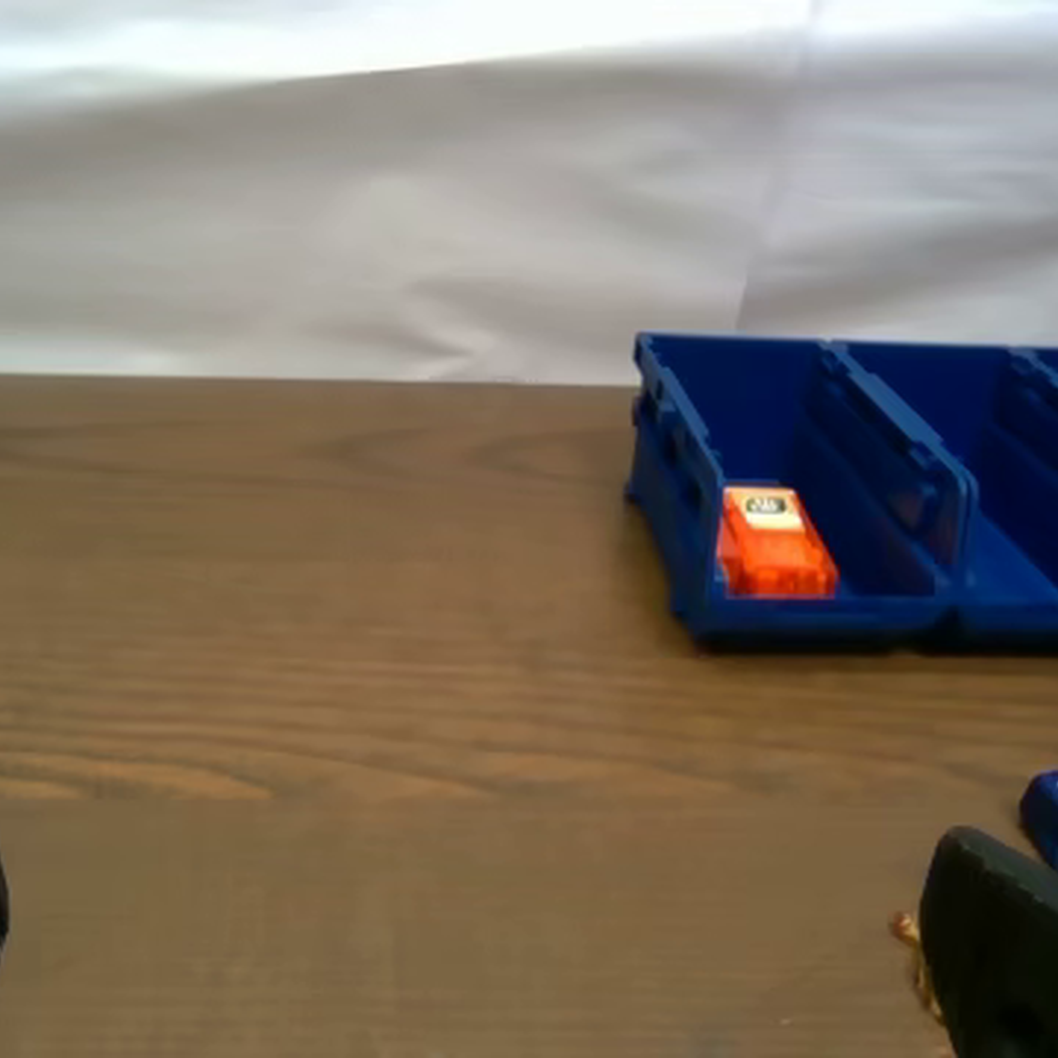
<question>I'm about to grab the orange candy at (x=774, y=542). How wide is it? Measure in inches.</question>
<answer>1.8</answer>
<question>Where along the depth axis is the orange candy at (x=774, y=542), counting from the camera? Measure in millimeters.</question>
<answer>401</answer>
